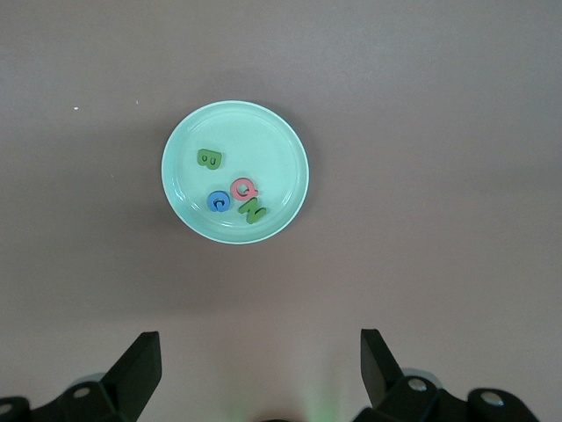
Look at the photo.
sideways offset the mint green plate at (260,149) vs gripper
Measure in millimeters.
17 to the left
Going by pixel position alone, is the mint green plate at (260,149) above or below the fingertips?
above
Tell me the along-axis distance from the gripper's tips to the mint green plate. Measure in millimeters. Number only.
320
